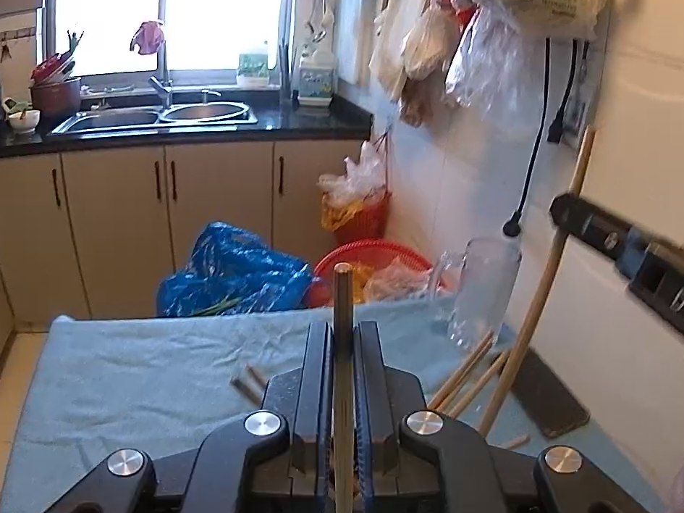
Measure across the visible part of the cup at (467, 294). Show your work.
Actual size: about 16.1 cm
Edges: (453, 341), (485, 238)
Apparent size = sqrt((485 - 453)^2 + (341 - 238)^2) = 108 px
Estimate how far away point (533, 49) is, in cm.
70.0
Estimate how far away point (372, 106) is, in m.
1.534
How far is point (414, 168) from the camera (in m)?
1.265
